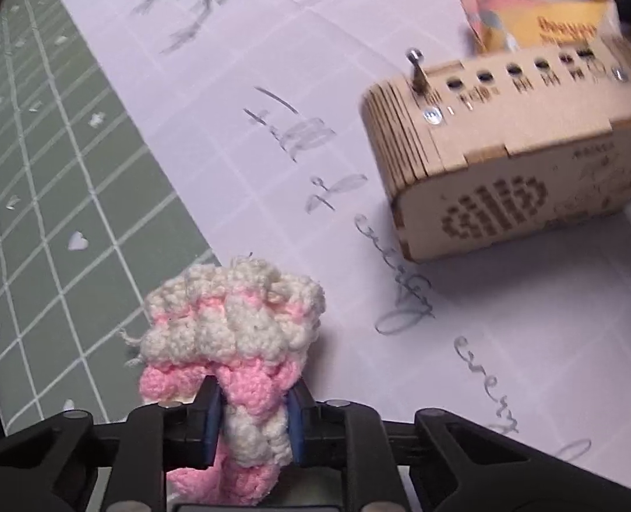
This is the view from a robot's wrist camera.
In this image, the depth of point (179, 238) is roughly 8.9 inches.
Measured point to point, point (25, 280) and point (340, 408) are 10.1 inches apart.
The nearer to the camera, of point (596, 395) and point (340, 408), is point (340, 408).
